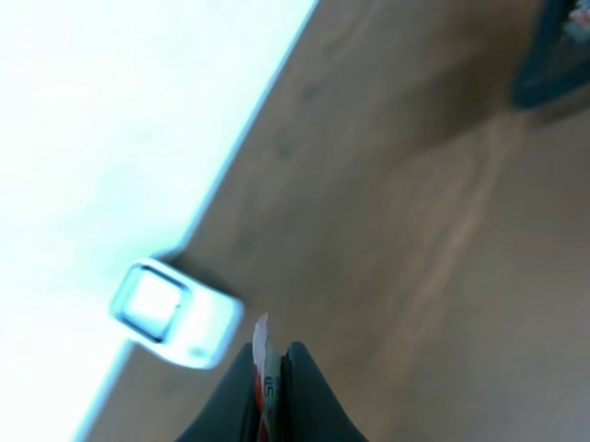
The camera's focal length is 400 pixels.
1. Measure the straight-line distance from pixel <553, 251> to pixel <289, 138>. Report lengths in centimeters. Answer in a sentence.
Going straight from pixel <553, 251> to pixel <289, 138> covers 32.8 centimeters.
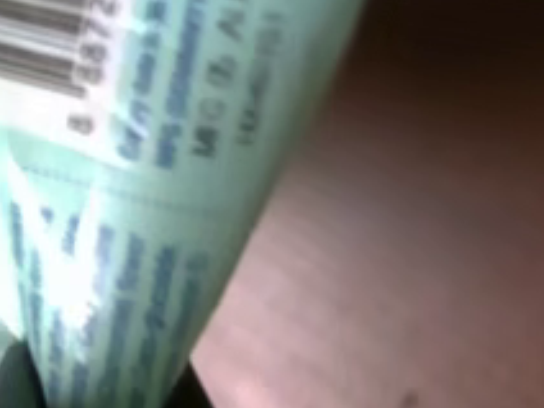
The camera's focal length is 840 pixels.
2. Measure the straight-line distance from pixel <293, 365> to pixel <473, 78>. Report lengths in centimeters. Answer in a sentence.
Going straight from pixel <293, 365> to pixel <473, 78> covers 7.6 centimeters.
